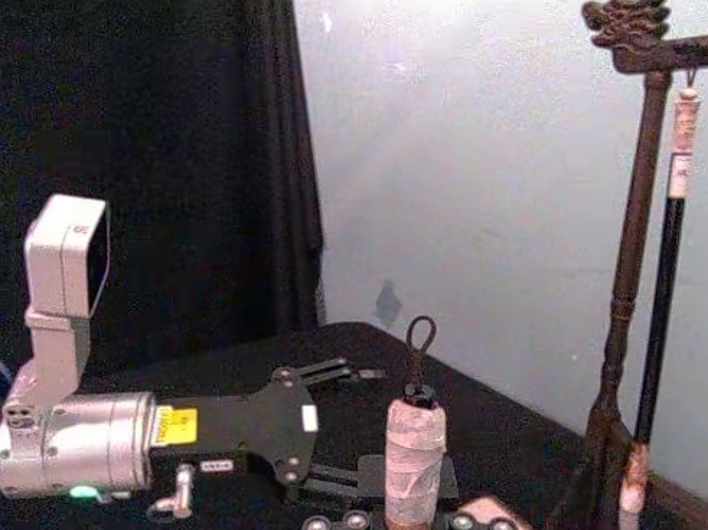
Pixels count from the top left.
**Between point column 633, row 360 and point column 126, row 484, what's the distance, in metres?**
0.418 metres

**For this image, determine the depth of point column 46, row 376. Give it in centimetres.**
28.4 centimetres

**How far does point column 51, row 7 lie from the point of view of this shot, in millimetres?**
768 millimetres

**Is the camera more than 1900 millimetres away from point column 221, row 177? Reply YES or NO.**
NO

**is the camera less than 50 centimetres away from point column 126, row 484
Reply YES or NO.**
YES

